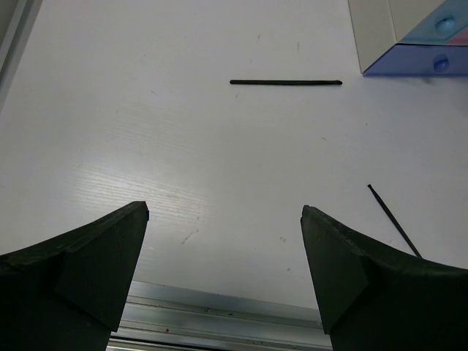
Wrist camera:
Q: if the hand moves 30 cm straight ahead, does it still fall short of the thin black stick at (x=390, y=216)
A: no
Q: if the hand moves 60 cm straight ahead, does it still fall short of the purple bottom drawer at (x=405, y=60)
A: no
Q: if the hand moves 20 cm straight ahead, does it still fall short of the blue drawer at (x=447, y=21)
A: yes
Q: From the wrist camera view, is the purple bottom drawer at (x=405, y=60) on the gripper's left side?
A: no
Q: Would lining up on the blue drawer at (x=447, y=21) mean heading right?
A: yes
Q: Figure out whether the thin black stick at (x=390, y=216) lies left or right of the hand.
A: right
